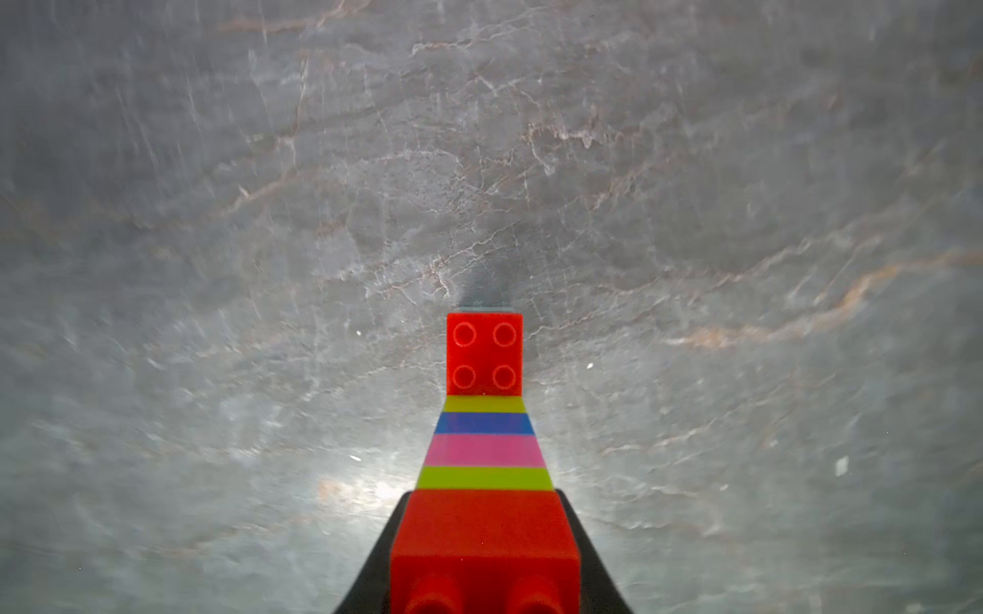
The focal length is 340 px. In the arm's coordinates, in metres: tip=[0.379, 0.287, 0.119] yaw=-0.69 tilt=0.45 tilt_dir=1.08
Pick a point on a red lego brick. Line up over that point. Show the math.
Red lego brick: pixel (483, 335)
Going straight down, the gripper lands at: (484, 501)
Error right in the picture: about -0.006 m
Error up in the picture: about 0.038 m
Picture right, in the arm's axes = (cos(yaw), sin(yaw)) = (cos(-0.69), sin(-0.69)) = (0.771, -0.637)
Picture up, in the arm's axes = (-sin(yaw), cos(yaw)) = (0.637, 0.771)
Move = error right * picture right + error up * picture up = -0.006 * (0.771, -0.637) + 0.038 * (0.637, 0.771) = (0.020, 0.033) m
Goal = tip + move = (0.379, 0.287) + (0.020, 0.033) = (0.399, 0.320) m
Distance to move = sqrt(0.020^2 + 0.033^2) = 0.039 m
Lined up before moving (within 0.02 m)? 0.039 >= 0.02, so no
